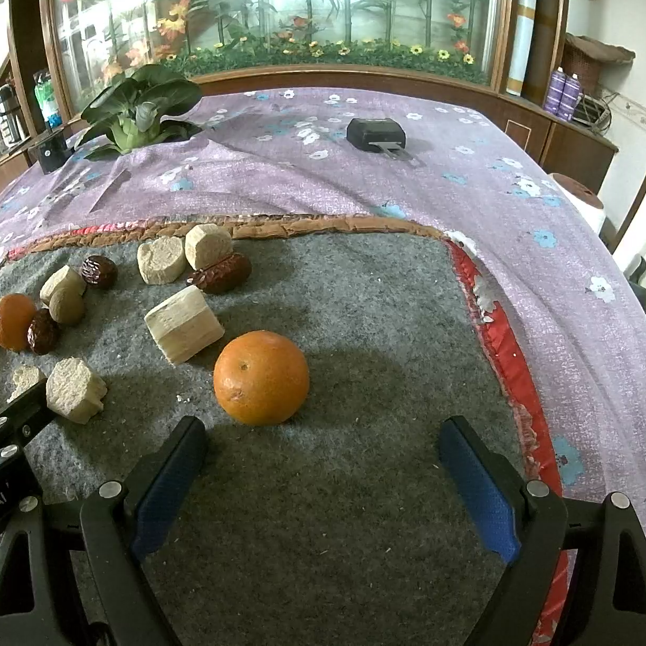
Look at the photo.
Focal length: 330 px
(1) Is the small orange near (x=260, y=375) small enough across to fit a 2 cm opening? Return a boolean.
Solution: false
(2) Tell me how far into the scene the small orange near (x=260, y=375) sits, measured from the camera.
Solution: ~0.101 m
